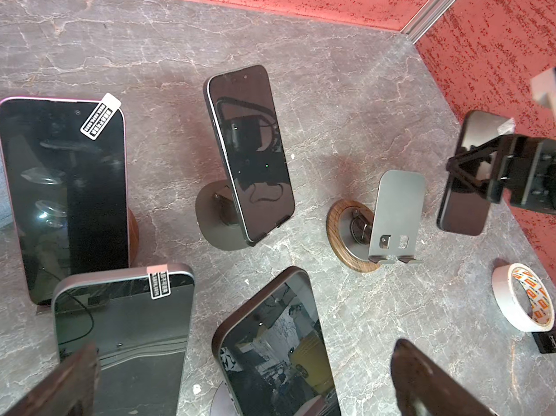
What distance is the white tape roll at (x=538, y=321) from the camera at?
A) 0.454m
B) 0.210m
A)
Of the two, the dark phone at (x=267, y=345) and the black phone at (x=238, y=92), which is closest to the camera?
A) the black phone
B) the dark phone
B)
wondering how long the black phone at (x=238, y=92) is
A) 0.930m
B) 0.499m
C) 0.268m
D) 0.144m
D)
